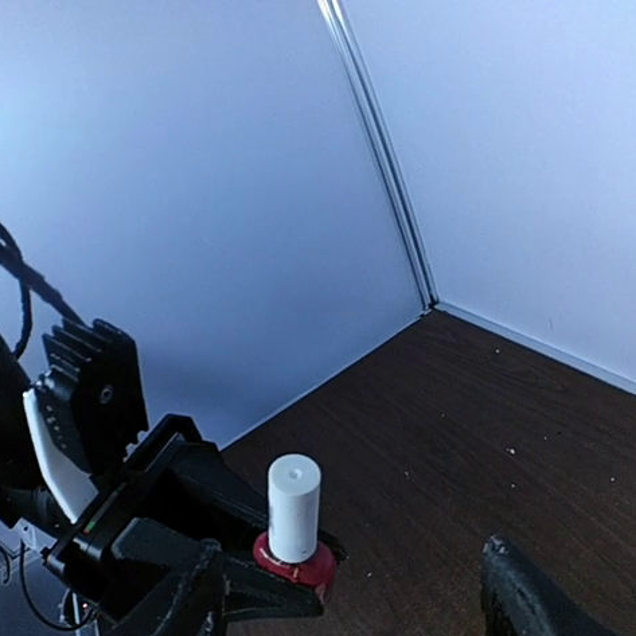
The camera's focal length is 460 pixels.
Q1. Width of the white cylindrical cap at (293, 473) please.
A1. About 0.014m

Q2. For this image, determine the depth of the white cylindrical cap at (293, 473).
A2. About 0.126m

